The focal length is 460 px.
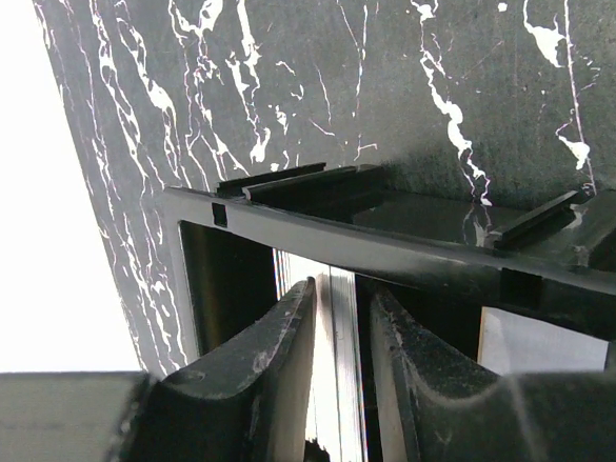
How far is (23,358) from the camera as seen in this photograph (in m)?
0.434

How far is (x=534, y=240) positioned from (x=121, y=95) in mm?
327

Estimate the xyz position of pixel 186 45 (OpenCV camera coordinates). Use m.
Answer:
(-0.069, -0.106, 0.268)

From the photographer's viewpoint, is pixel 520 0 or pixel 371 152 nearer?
pixel 520 0

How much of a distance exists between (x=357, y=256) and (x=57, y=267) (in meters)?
0.431

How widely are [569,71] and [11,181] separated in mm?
458

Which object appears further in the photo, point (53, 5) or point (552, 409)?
point (53, 5)

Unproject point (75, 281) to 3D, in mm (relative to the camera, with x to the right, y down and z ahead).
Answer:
(-225, 49, 461)

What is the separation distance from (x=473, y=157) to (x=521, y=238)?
2.85 inches

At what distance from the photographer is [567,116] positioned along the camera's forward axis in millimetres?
131

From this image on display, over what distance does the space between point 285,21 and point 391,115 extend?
0.233 feet

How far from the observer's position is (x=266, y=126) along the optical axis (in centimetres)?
23.3

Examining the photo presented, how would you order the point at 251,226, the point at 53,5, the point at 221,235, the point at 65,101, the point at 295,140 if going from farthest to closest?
1. the point at 65,101
2. the point at 53,5
3. the point at 295,140
4. the point at 221,235
5. the point at 251,226

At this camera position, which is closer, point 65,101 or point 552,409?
point 552,409

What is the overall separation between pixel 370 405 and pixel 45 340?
1.325 feet

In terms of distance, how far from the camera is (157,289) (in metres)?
0.382

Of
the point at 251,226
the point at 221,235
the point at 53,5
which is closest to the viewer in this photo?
the point at 251,226

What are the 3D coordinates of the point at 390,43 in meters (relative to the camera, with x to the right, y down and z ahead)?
(0.031, -0.071, 0.170)

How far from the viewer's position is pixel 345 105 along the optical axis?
19.3cm

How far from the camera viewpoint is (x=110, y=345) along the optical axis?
479 mm

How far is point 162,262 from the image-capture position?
360mm

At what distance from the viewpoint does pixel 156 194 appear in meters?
0.340

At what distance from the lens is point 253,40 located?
225mm
